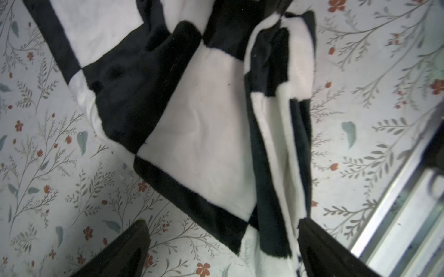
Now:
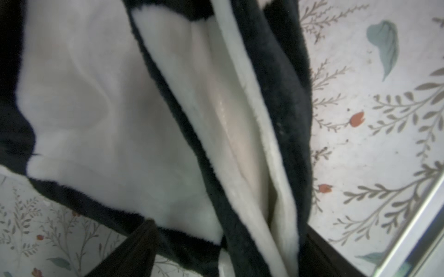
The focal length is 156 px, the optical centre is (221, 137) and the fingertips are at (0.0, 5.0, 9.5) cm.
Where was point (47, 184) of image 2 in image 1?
[144, 163]
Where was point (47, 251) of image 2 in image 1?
[105, 214]
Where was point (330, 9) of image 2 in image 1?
[325, 109]
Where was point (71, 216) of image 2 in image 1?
[137, 190]
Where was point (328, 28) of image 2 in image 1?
[323, 117]
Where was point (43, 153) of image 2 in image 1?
[149, 143]
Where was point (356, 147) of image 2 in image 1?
[332, 182]
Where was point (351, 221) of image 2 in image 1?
[326, 228]
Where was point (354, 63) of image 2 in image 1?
[335, 138]
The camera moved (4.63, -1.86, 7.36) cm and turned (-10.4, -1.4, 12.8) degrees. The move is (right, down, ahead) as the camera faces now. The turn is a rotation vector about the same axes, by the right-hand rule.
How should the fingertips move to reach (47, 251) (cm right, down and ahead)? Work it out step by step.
Match in image 1: (105, 214)
Lens distortion: small
Corrected for the turn = (105, 214) rotated by (10.4, 1.4, -12.8) degrees = (135, 201)
Shift in x = 135 − 47 = 88 px
Pixels from centre = 135 − 221 = -86 px
Depth = (focal length × move right − pixels from centre × move ahead) ÷ shift = (156 × 4.63 − (-86) × 7.36) ÷ 88 = (722.28 − (-632.96)) ÷ 88 = 1355.24 ÷ 88 = 15.4 cm
Right of the camera ≈ -17.3 cm
Down from the camera ≈ 10.6 cm
Offset = (right, down, depth) − fingertips = (-17.3, 10.6, 15.4) − (0.0, 5.0, 9.5) = (-17.3, 5.6, 5.9) cm
Would closing now pinch that exact spot? no
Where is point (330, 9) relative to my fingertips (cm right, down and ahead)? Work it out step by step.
Match in image 1: (325, 109)
Lens distortion: small, but non-square pixels can throw off triangulation
Depth by eye ≈ 8.4 cm
Right of the camera ≈ 5.9 cm
Down from the camera ≈ -6.5 cm
Offset = (right, down, depth) − fingertips = (5.9, -6.5, 8.4) − (0.0, 5.0, 9.5) = (5.9, -11.5, -1.1) cm
Would closing now pinch that exact spot? no
